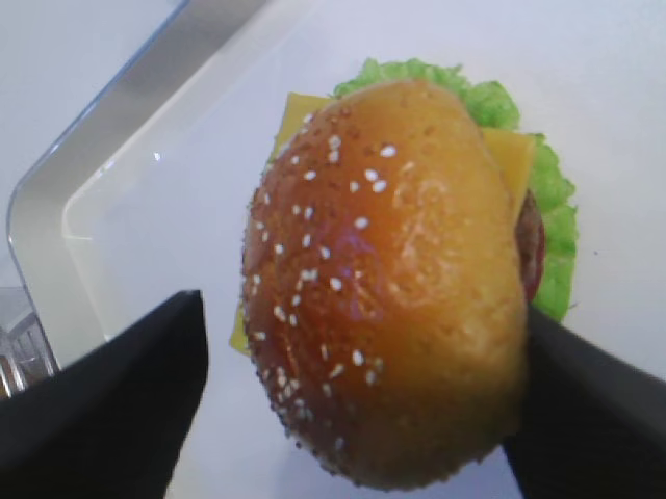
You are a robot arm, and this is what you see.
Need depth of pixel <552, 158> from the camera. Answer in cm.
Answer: 15.5 centimetres.
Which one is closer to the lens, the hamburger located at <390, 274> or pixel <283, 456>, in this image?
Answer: The hamburger located at <390, 274>.
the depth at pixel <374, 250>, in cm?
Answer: 8.5 centimetres.
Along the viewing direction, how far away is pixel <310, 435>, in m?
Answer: 0.097 metres.
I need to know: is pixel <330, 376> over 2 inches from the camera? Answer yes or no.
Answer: Yes.
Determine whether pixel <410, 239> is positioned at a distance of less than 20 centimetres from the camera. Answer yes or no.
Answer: Yes.
